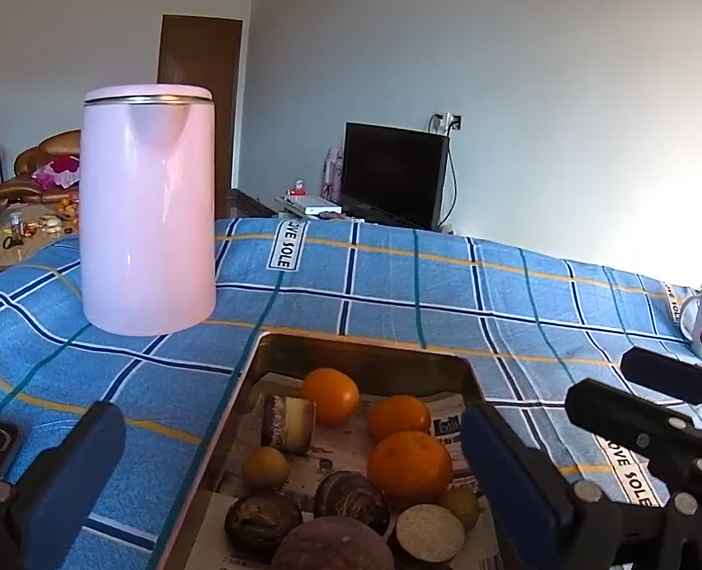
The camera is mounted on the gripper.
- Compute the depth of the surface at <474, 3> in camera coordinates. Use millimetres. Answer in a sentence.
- The surface at <474, 3> lies at roughly 1490 mm from the camera.
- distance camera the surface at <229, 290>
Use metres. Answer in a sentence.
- From where the picture was taken, the surface at <229, 290> is about 0.429 m away.
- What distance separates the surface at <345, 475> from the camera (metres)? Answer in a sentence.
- The camera sees the surface at <345, 475> at a depth of 0.180 m.
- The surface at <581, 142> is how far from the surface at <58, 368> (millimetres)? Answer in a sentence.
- The straight-line distance between the surface at <58, 368> and the surface at <581, 142> is 1593 mm.
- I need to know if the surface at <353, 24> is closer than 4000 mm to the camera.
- Yes
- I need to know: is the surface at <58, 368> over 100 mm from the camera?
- Yes
